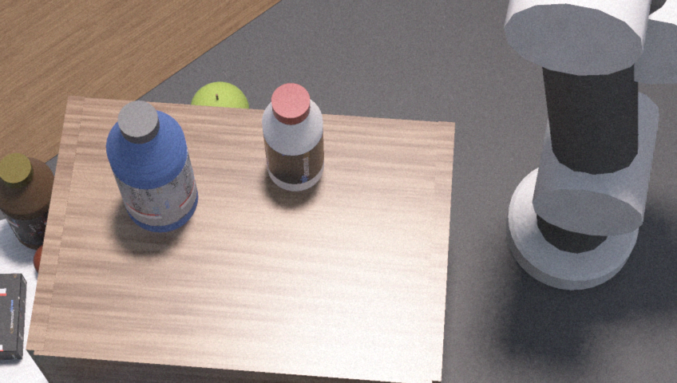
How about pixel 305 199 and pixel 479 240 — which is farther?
pixel 479 240

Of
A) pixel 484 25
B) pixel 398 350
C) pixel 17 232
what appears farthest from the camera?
pixel 484 25

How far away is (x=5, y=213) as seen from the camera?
1.385 metres

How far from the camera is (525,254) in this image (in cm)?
142.3

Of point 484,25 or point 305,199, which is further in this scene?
point 484,25

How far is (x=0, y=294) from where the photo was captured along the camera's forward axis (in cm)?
141.4

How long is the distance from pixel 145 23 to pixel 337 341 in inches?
58.85

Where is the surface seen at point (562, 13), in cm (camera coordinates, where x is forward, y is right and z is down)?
(99.5, 15.1, -12.0)

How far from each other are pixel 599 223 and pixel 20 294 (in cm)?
55.3

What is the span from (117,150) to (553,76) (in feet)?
1.109

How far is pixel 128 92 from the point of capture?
8.325 feet

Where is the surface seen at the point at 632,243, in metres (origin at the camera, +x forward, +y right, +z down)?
(1.426, 0.285, 0.051)

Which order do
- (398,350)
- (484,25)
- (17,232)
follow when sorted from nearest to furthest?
(398,350)
(17,232)
(484,25)

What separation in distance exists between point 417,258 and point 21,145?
1.418m

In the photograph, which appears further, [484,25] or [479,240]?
[484,25]

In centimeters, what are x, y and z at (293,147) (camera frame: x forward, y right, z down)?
(116.6, -3.6, -3.5)

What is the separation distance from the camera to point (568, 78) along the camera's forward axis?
43.72 inches

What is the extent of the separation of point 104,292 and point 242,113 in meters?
0.196

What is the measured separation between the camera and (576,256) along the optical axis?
1420 mm

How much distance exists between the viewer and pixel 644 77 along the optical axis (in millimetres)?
1138

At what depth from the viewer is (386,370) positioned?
118.5 centimetres

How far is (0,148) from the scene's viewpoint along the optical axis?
2.497 metres

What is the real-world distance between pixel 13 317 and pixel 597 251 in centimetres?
56.3
